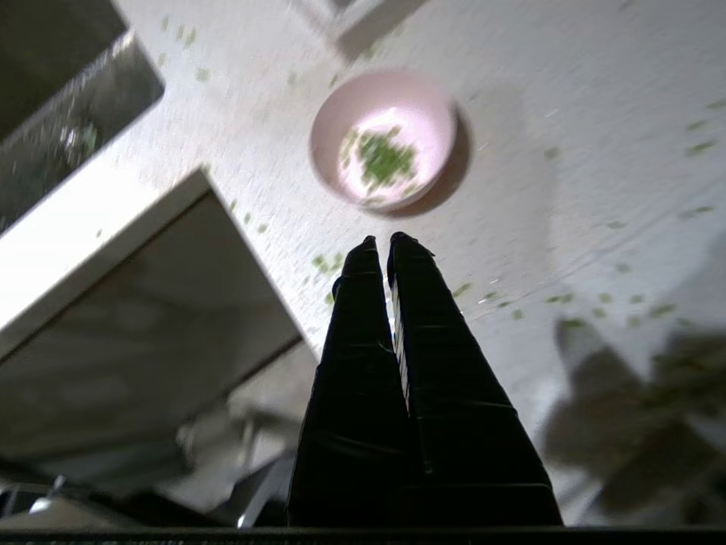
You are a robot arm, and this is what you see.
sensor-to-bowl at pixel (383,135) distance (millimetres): 420
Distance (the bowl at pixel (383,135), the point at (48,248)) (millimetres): 381
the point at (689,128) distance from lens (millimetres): 355
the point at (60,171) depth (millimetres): 821
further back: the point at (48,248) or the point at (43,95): point at (43,95)
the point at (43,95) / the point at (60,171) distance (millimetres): 140
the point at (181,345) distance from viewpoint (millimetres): 829
